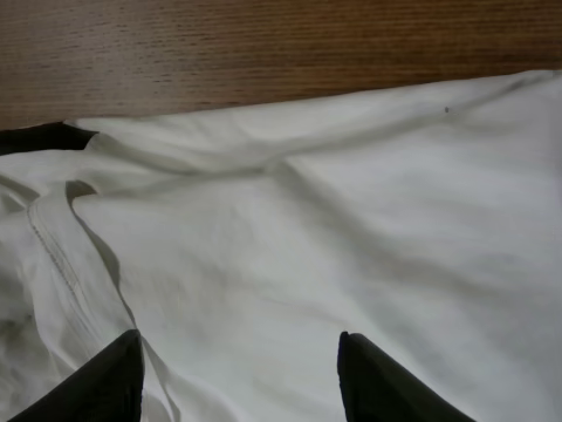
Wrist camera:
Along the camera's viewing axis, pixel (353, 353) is 9 cm out.
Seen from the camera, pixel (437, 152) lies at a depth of 17 cm.
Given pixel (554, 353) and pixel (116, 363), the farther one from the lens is pixel (554, 353).
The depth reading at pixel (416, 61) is 16 cm.
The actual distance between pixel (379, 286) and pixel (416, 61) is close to 10 cm.
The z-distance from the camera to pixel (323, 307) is 19 cm.
